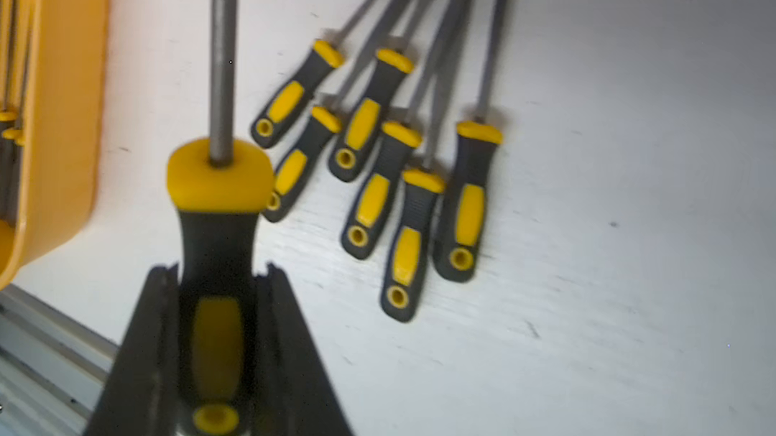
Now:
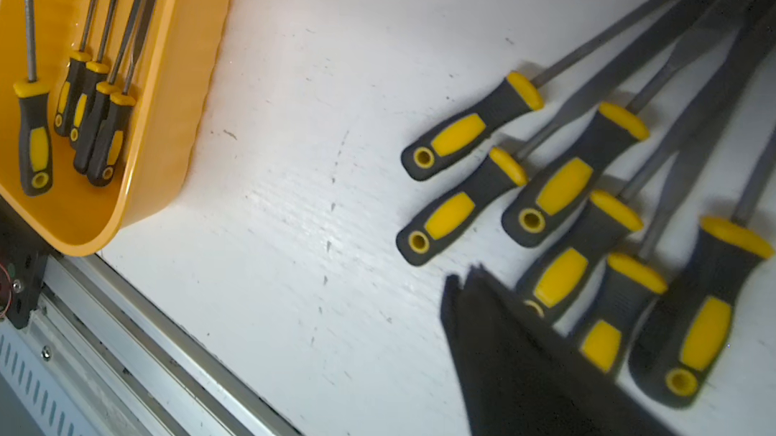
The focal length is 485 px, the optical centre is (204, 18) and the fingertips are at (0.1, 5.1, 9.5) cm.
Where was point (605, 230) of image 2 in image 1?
[397, 153]
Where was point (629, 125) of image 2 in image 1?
[397, 63]
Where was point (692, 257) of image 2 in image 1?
[456, 157]
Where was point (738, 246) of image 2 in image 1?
[479, 138]
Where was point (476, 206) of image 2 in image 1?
[309, 158]
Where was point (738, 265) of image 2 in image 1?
[483, 154]
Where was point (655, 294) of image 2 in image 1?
[438, 194]
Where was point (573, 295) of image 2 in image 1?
[385, 212]
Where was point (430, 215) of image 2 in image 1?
[277, 176]
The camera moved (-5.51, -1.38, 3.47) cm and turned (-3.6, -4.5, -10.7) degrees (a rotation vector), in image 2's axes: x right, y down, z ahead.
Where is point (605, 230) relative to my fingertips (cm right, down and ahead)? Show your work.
Match in image 1: (397, 153)
Lens distortion: small
Corrected for the turn = (397, 153) rotated by (3.6, 4.5, 10.7) degrees = (412, 162)
Parallax in x = 412 - 605 = -193 px
Pixels from centre = 412 - 204 = 208 px
Depth = (focal length · move right - pixels from centre · move ahead) / parallax = (485 · (-5.51) - 208 · 3.47) / (-193) = (-2672.35 - 721.76) / (-193) = -3394.11 / (-193) = 17.6 cm
Right of the camera ≈ 14.6 cm
Down from the camera ≈ 7.2 cm
From the fingertips = (right, down, depth) - fingertips = (14.6, 7.2, 17.6) - (0.1, 5.1, 9.5) = (14.5, 2.1, 8.1) cm
Between the fingers? no
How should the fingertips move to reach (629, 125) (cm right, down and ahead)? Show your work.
Match in image 1: (397, 63)
Lens distortion: small
Corrected for the turn = (397, 63) rotated by (3.6, 4.5, 10.7) degrees = (432, 73)
Parallax in x = 432 - 629 = -197 px
Pixels from centre = 432 - 204 = 228 px
Depth = (focal length · move right - pixels from centre · move ahead) / parallax = (485 · (-5.51) - 228 · 3.47) / (-197) = (-2672.35 - 791.16) / (-197) = -3463.51 / (-197) = 17.6 cm
Right of the camera ≈ 15.5 cm
Down from the camera ≈ 3.7 cm
From the fingertips = (right, down, depth) - fingertips = (15.5, 3.7, 17.6) - (0.1, 5.1, 9.5) = (15.4, -1.4, 8.1) cm
Between the fingers? no
